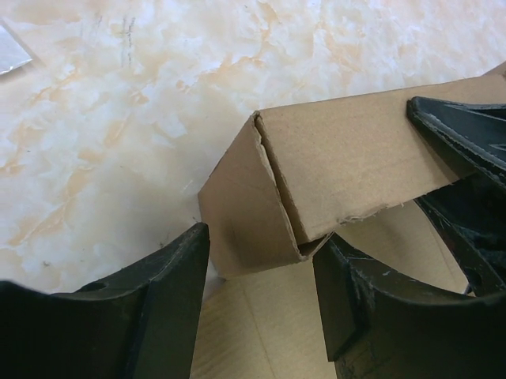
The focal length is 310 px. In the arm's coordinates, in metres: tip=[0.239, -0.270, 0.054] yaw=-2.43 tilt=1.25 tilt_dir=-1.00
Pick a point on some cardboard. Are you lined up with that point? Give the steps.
Cardboard: at (310, 169)
Where the gripper would land, going straight down: (258, 229)
Offset right in the image: about -0.001 m
Offset up in the image: about 0.011 m
Image right, in the arm's axes = (cos(yaw), sin(yaw)) = (cos(-2.43), sin(-2.43)) = (-0.757, -0.653)
Image up, in the arm's axes = (-sin(yaw), cos(yaw)) = (0.653, -0.757)
Move = offset right * image right + offset up * image up = -0.001 * (-0.757, -0.653) + 0.011 * (0.653, -0.757) = (0.008, -0.008) m
Target = tip + move = (0.239, -0.270) + (0.008, -0.008) = (0.247, -0.278) m
Length of the move = sqrt(0.008^2 + (-0.008)^2) = 0.011 m
Lined up (within 0.02 m)? 0.011 < 0.02, so yes
